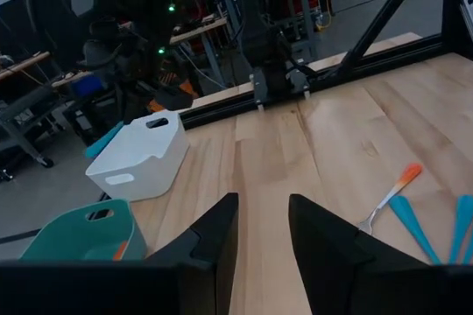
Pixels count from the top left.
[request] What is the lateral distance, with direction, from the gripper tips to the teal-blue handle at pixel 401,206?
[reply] 17.6 centimeters to the right
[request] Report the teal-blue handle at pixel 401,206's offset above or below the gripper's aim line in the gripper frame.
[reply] 10.9 centimeters down
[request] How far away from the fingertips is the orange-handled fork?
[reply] 33.6 centimeters
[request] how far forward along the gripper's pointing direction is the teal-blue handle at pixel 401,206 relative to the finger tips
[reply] 19.6 centimeters
